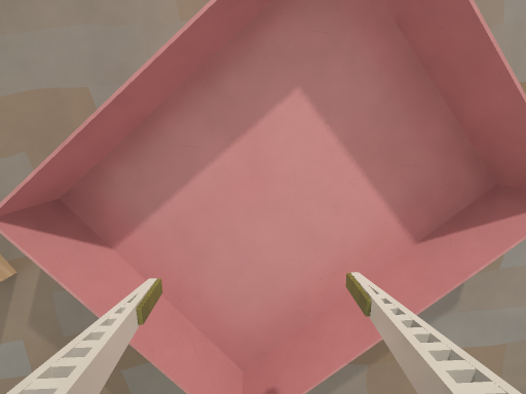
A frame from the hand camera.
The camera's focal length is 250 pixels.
As the gripper's camera sees it, which way, up or down, to aim at the bin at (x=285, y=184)?
A. down B. up
B
you're the gripper. is the surface at (x=483, y=23) less than 12 centimetres from your fingertips?
A. No B. Yes
A
I'm trying to aim at the surface at (x=337, y=162) — tell me the sideways and up/down shift.
A. left: 7 centimetres and up: 5 centimetres B. right: 7 centimetres and up: 5 centimetres C. left: 7 centimetres and down: 5 centimetres D. right: 7 centimetres and down: 5 centimetres
B
I'm aiming for the bin: left or right from here?
A. right B. left
A
need to line the fingers up with the surface at (x=462, y=301), which way, left or right?
A. right B. left
A
